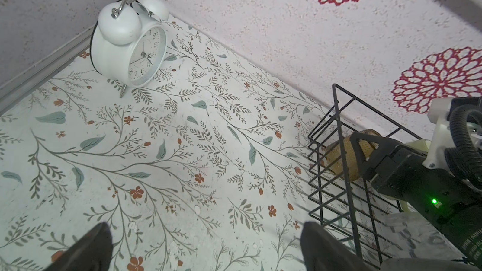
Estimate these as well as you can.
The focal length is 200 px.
Where's the white alarm clock at (128, 36) relative to you, gripper frame, all three ways? Use a full sentence. To bring the fingertips to the white alarm clock at (128, 36), the gripper must move 10.0 cm left, 6.0 cm up and 19.7 cm forward.
What left-right shift would put the TCP in line with the dish rack at (362, 203)? Use a full sentence. The lateral move that lines the hand up with the dish rack at (362, 203) is 28.8 cm right.
